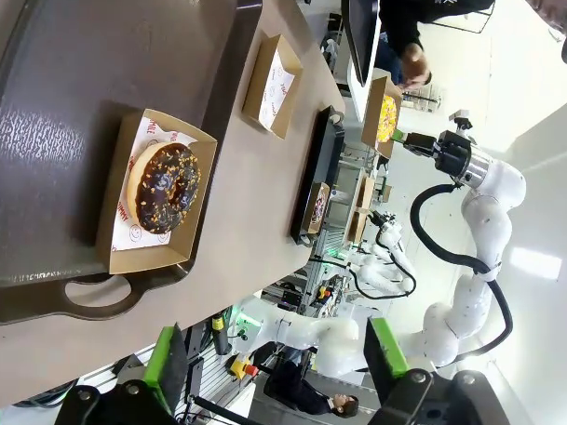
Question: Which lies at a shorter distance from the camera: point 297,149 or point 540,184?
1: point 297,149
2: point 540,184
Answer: 1: point 297,149

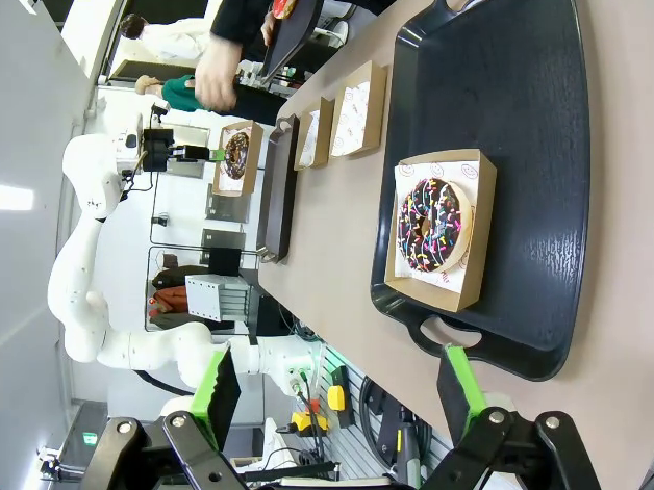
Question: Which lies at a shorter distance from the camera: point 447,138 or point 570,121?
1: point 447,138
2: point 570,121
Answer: 2: point 570,121

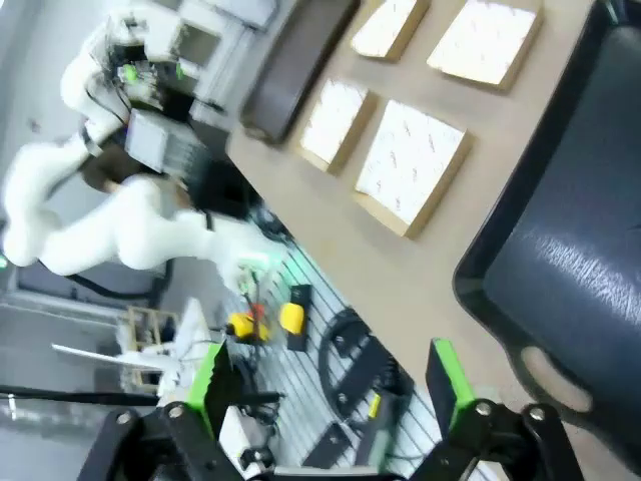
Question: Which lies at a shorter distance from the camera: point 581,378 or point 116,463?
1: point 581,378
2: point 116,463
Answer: 2: point 116,463

